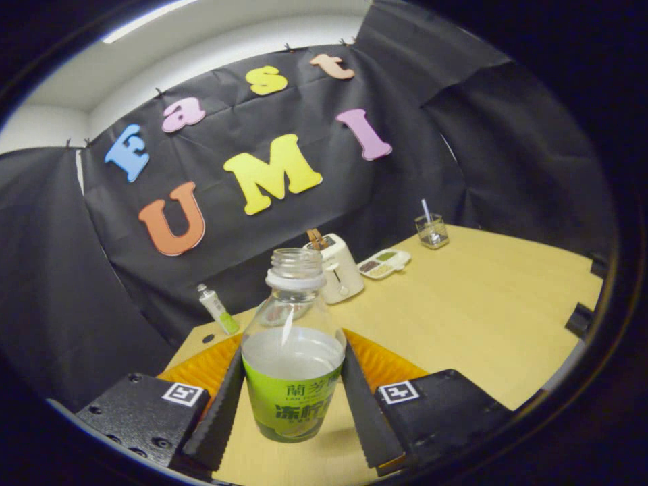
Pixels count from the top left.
Q1. Please compare the toaster at (337, 268) and the tray at (385, 263) and say which is nearer to the camera. Answer in a sentence.
A1. The toaster is nearer the lens.

Q2. Please compare the small tube at (217, 308) and the spot at pixel (288, 265) and say which is nearer to the camera. Answer in a sentence.
A2. The spot at pixel (288, 265) is nearer the lens.

Q3. Please compare the bench at (464, 323) and the bottle at (293, 351) and say which is nearer to the camera. Answer in a sentence.
A3. The bottle is nearer the lens.

Q4. Please compare the spot at pixel (318, 331) and the spot at pixel (367, 225) and say which is nearer to the camera. Answer in a sentence.
A4. The spot at pixel (318, 331) is nearer the lens.

